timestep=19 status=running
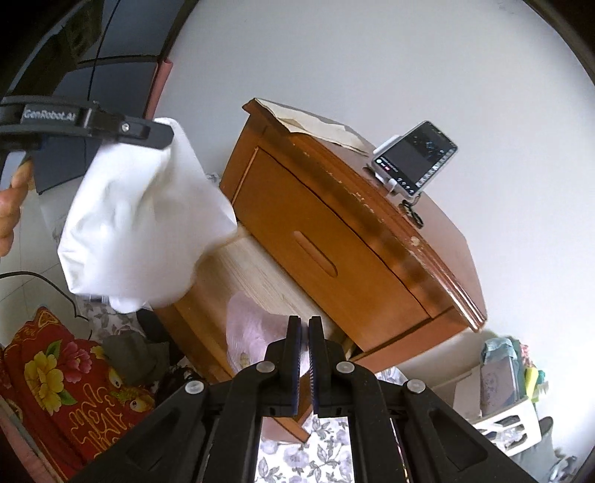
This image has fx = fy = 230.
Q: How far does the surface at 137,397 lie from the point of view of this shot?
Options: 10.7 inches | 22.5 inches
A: 10.7 inches
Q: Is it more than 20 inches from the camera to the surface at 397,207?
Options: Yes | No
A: No
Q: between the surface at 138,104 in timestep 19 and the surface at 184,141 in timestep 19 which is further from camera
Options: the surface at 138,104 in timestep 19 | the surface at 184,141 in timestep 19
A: the surface at 138,104 in timestep 19
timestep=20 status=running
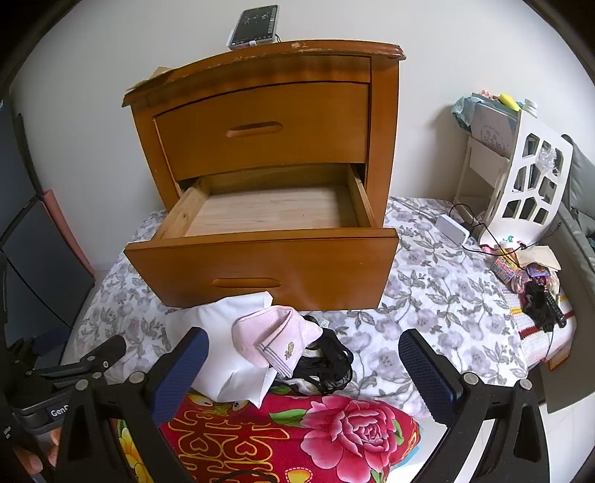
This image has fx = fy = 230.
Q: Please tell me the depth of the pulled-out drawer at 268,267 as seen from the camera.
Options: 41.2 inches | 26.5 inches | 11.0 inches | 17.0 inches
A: 11.0 inches
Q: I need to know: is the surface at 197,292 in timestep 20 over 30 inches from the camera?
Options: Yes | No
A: No
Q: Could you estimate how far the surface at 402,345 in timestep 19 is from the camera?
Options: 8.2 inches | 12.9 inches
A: 12.9 inches
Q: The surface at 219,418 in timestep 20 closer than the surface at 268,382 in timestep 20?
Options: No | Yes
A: Yes
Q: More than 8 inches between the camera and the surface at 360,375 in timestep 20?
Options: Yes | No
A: Yes
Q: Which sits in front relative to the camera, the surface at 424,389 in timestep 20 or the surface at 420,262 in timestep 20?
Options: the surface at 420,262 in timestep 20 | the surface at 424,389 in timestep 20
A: the surface at 424,389 in timestep 20
